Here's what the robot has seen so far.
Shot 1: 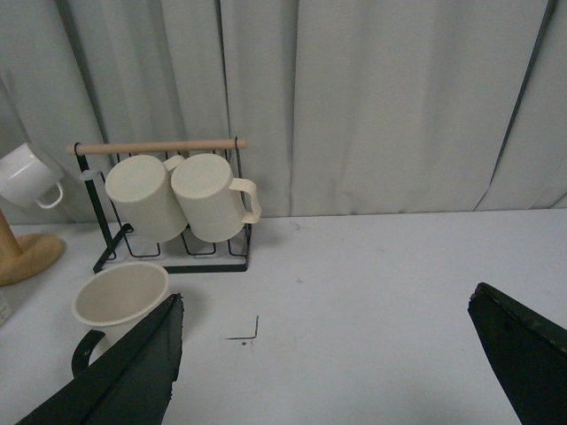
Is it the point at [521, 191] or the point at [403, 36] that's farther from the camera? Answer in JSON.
{"estimate": "point at [521, 191]"}

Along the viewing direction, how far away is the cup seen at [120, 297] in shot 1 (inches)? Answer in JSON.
{"estimate_in": 15.9}

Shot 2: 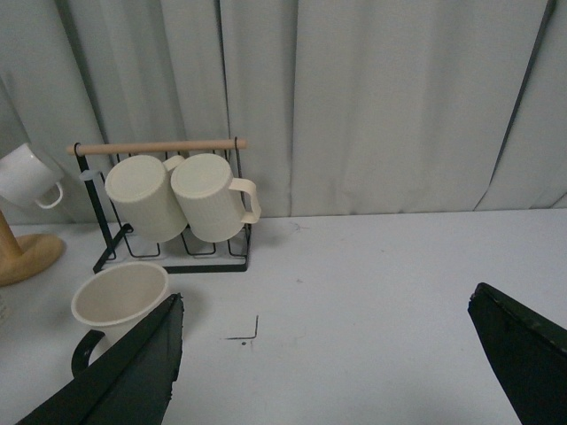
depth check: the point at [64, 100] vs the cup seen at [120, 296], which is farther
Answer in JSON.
{"estimate": "point at [64, 100]"}

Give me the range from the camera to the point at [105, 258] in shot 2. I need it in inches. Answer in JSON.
{"estimate_in": 21.5}

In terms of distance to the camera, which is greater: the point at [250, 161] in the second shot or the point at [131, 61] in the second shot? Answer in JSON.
{"estimate": "point at [250, 161] in the second shot"}

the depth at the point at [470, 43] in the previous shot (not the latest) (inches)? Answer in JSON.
{"estimate_in": 18.6}

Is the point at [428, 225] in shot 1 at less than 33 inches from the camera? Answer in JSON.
{"estimate": true}

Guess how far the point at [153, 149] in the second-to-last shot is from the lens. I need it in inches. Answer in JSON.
{"estimate_in": 19.3}

